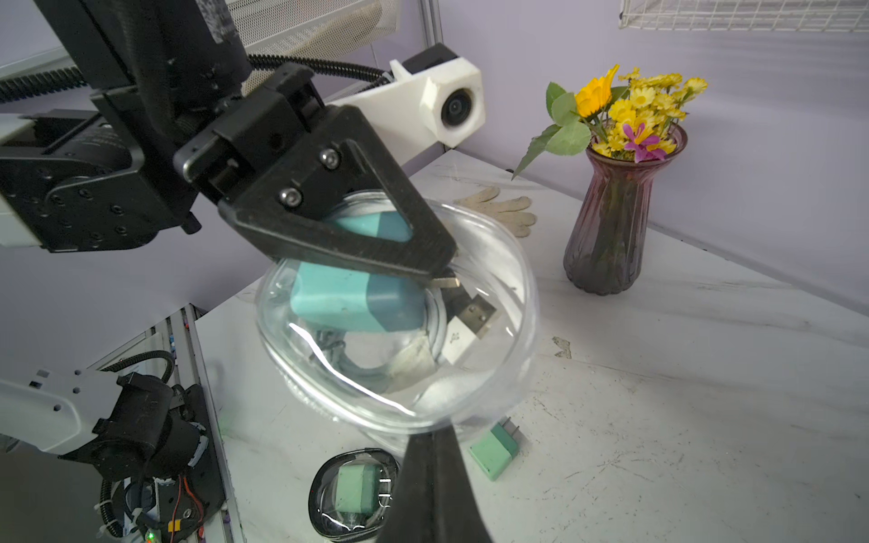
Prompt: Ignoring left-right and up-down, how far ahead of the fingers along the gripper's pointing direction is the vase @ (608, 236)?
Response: 314 mm

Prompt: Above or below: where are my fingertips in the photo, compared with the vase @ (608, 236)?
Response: below

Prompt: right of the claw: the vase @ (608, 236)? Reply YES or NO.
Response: YES

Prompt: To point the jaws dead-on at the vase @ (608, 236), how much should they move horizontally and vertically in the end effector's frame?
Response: right by 232 mm; down by 59 mm

